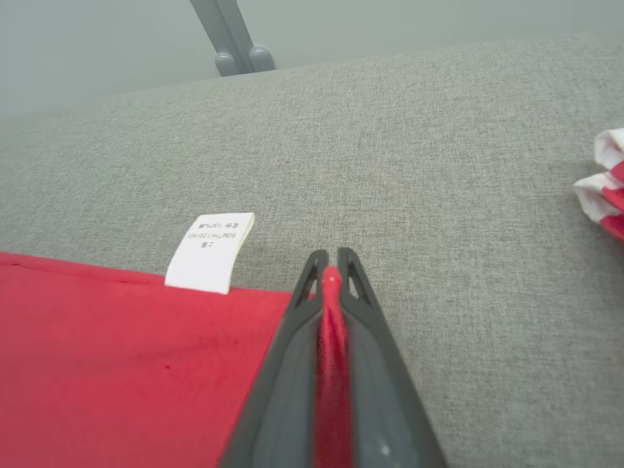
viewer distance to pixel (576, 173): 14.7 cm
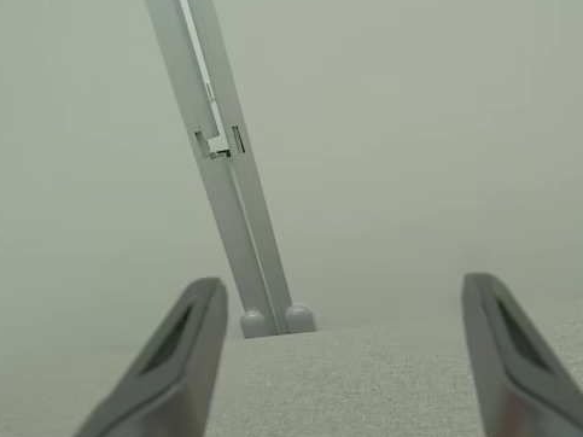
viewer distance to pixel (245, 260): 83.7 cm
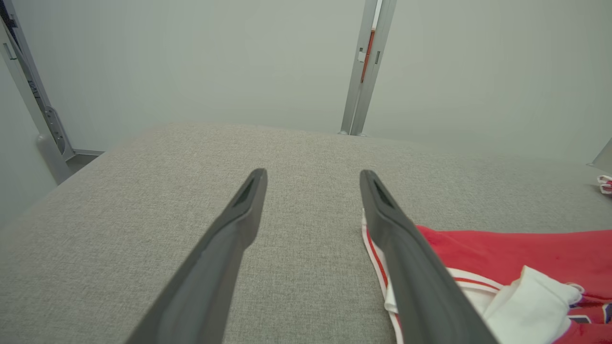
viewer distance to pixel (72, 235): 21.6 cm
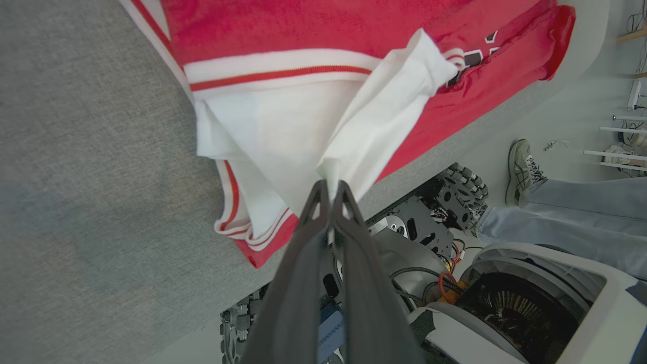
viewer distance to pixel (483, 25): 23.0 cm
